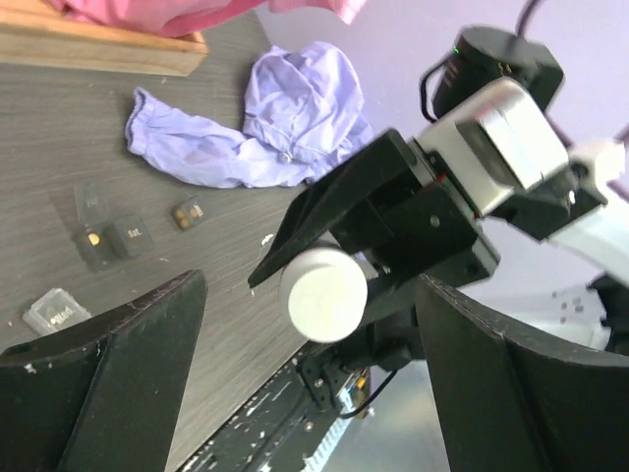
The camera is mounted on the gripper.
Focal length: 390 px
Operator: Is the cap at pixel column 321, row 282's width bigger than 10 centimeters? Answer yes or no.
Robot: No
